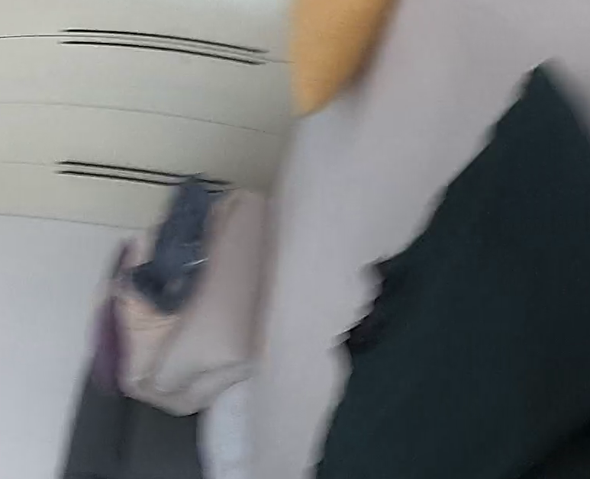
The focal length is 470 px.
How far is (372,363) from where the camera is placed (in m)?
0.36

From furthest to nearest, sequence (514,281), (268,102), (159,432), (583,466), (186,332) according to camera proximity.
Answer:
(268,102)
(159,432)
(186,332)
(514,281)
(583,466)

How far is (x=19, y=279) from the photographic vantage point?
2.21 metres

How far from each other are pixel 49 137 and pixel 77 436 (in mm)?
1542

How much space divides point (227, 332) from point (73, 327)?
1.23 meters

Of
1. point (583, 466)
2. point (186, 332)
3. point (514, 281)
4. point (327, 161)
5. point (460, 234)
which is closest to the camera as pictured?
point (583, 466)

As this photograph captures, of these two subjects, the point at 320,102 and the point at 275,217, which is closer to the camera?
the point at 320,102

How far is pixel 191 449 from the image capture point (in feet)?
5.07

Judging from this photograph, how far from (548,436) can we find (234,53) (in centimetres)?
207.8

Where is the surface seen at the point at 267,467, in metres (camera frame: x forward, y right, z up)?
(0.797, -0.062, -0.424)

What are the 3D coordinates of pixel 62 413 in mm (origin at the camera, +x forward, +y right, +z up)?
(1751, -1053, -683)

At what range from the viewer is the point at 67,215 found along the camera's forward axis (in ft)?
8.29

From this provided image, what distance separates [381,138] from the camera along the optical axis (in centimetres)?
52.2

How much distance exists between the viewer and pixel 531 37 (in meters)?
0.25

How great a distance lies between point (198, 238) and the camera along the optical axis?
1.39m

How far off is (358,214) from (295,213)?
0.52 meters

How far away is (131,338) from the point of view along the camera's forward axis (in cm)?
133.1

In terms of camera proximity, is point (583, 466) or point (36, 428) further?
point (36, 428)

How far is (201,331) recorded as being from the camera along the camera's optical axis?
127.8 centimetres

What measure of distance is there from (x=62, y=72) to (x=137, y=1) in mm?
514

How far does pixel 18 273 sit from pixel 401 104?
2415 mm

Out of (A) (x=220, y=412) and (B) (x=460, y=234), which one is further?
(A) (x=220, y=412)

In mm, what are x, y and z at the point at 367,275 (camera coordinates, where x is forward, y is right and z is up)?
(456, 72, -36)
